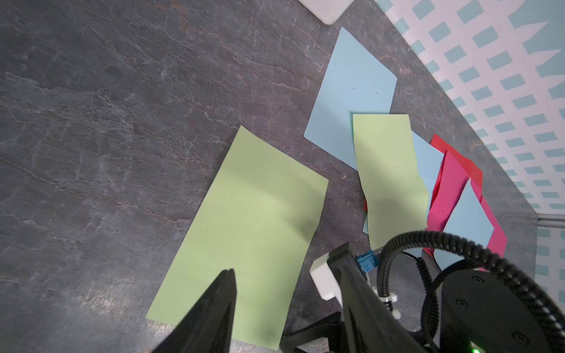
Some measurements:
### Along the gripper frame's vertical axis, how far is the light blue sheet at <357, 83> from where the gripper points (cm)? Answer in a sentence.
Move the gripper 6.0 centimeters up.

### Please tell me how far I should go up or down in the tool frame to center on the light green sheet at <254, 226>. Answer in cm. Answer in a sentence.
You'd move 7.2 centimeters down.

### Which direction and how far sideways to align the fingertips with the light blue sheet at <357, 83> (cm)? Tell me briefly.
12.6 centimeters to the right, more or less.

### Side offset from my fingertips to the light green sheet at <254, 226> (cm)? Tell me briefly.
3.7 centimeters to the left or so.

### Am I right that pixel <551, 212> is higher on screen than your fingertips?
Yes.

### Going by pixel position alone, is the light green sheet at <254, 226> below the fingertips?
No.

